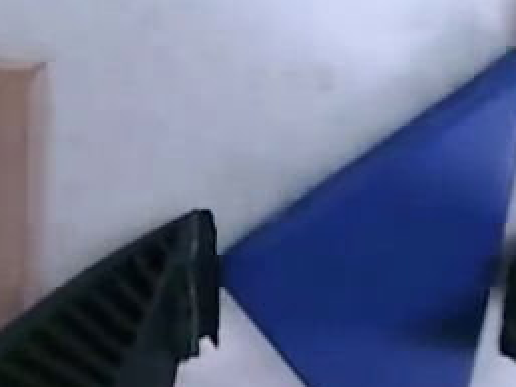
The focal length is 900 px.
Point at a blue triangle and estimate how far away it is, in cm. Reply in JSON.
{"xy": [366, 279], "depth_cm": 11.5}
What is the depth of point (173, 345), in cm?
11.2
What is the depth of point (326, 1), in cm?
10.9
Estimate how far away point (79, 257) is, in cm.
12.0
